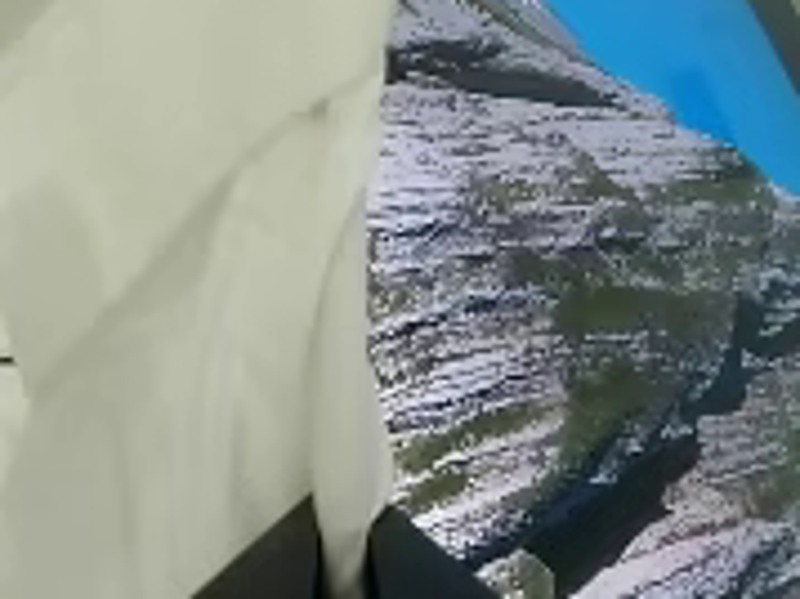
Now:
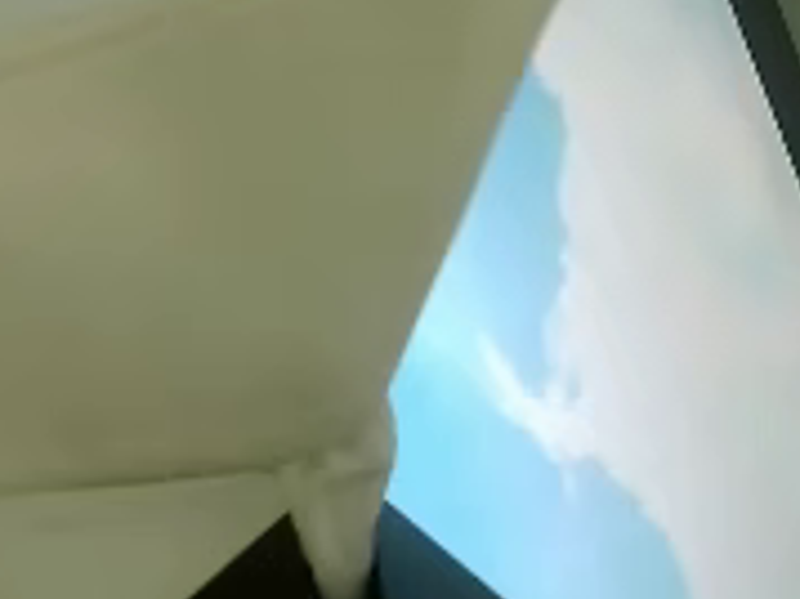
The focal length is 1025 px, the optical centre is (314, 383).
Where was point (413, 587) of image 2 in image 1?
on the gripper
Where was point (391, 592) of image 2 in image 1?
on the gripper
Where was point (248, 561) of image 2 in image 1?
on the gripper
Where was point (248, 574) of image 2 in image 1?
on the gripper
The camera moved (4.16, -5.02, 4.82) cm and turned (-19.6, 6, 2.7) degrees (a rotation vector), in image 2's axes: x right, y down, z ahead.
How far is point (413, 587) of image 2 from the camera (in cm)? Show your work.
In image 1: it moves with the camera, so can't triangulate
Depth by eye ≈ 13.4 cm
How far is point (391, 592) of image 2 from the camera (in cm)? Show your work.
In image 1: it moves with the camera, so can't triangulate
Depth by eye ≈ 13.1 cm
